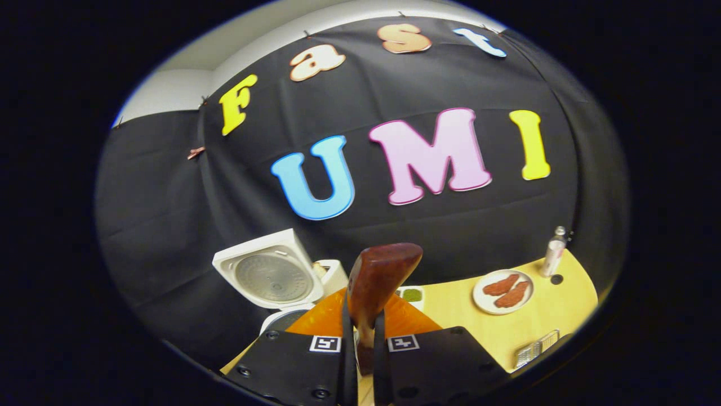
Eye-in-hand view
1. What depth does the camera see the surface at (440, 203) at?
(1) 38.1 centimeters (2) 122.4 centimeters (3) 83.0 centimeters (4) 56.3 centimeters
4
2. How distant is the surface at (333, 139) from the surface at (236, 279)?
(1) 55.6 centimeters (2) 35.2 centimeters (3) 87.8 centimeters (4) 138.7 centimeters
1
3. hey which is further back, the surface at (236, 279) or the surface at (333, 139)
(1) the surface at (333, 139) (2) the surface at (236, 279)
1
